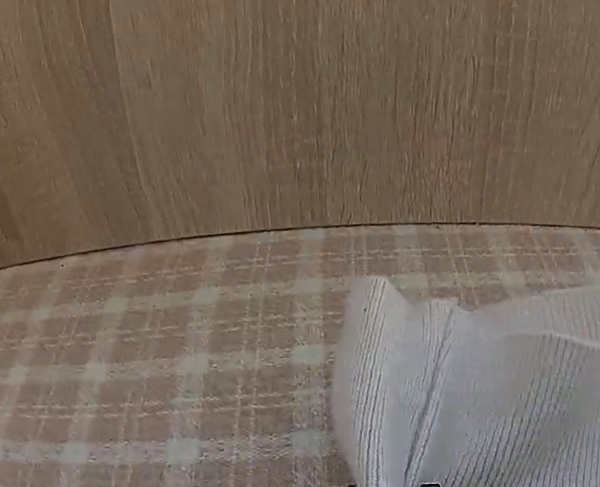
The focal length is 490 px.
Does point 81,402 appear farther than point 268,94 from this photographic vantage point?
No

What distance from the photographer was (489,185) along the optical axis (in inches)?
9.40

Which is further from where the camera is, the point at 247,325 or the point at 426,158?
the point at 426,158

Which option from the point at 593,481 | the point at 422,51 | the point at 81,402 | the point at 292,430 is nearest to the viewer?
the point at 593,481

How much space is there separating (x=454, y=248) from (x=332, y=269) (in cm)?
6.0

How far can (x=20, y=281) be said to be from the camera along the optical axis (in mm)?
258

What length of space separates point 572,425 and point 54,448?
18.9 centimetres

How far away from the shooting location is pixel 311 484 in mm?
144

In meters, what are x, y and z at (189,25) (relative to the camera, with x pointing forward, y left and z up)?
(0.208, 0.053, 0.101)

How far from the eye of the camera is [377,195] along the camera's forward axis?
24.7 cm

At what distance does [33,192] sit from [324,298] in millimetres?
178

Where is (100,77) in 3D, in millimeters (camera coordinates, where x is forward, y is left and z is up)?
(221, 99, 85)

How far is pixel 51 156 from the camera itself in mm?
242

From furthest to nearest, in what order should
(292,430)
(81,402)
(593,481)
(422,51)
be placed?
(422,51) → (81,402) → (292,430) → (593,481)

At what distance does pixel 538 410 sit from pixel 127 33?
0.757 ft

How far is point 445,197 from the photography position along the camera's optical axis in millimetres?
245

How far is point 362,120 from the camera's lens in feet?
0.748

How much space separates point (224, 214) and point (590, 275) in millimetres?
186

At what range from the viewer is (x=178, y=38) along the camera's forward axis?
0.212 meters

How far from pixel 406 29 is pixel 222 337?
154 mm

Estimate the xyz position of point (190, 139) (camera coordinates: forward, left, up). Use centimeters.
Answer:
(23.7, 5.4, 5.2)

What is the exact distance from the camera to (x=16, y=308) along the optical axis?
24.0 cm

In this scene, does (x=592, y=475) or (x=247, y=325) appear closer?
(x=592, y=475)
